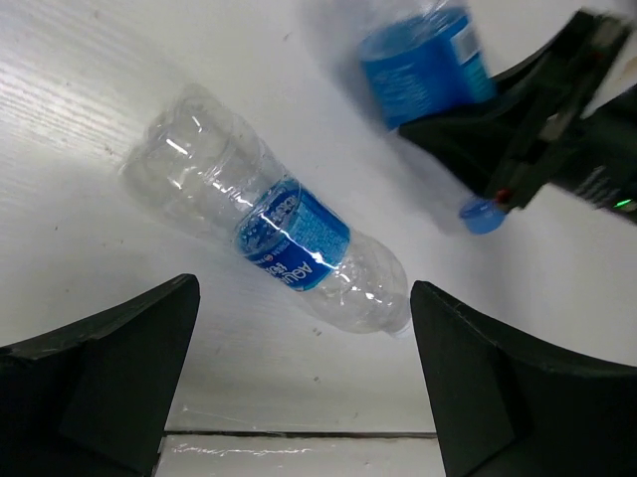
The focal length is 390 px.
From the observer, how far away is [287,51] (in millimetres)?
252

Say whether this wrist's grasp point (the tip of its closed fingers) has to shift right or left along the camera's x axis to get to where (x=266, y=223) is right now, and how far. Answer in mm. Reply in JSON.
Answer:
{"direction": "left", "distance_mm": 22}

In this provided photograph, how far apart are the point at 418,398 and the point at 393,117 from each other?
26.9 cm

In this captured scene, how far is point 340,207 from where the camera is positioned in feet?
0.97

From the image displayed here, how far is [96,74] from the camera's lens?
0.659ft

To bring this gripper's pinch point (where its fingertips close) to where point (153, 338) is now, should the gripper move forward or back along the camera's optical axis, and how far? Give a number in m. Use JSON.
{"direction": "back", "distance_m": 0.039}

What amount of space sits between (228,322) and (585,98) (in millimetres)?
236

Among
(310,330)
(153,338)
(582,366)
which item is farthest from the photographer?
(310,330)

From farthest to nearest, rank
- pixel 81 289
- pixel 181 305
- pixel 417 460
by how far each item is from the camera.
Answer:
pixel 417 460
pixel 81 289
pixel 181 305

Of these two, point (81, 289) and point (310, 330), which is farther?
point (310, 330)

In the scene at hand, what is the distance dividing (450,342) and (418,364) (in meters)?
0.29

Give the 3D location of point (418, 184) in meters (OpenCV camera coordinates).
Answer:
(0.085, -0.049, 0.333)

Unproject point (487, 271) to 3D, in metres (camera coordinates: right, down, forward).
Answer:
(0.174, 0.031, 0.403)

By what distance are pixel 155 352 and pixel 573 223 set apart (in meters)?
0.52

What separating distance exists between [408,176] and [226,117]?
0.16 meters

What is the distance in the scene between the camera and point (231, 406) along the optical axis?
27.6 centimetres

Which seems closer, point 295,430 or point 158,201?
point 158,201

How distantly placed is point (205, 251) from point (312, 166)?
9.4 centimetres

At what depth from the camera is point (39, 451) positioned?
0.07 metres

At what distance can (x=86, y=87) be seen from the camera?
200 mm

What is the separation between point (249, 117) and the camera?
247 mm

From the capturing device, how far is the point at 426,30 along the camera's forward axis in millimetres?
213

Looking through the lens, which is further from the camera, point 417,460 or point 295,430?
point 417,460

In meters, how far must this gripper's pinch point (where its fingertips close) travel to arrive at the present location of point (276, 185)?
0.09

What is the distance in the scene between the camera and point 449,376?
0.10 metres

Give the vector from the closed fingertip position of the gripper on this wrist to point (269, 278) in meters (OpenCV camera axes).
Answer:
(-0.028, 0.009, 0.125)

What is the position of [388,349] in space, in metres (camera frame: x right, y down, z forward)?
(0.062, 0.095, 0.348)
